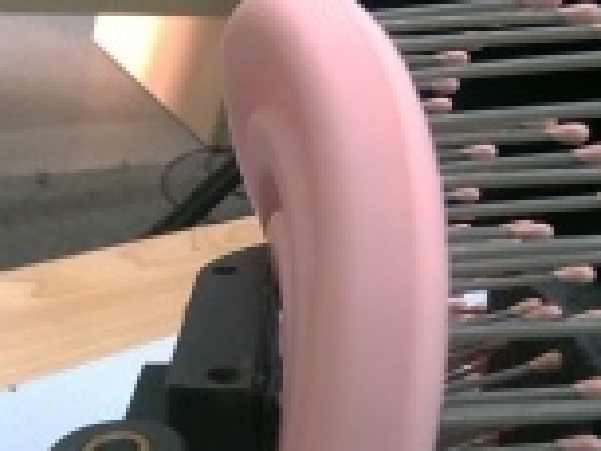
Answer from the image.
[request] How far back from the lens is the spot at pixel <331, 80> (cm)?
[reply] Roughly 6.6 cm from the viewpoint.
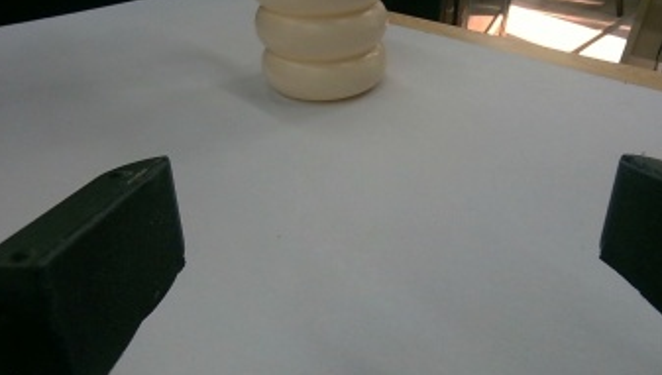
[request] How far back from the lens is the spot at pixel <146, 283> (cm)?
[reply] Roughly 8.0 cm from the viewpoint.
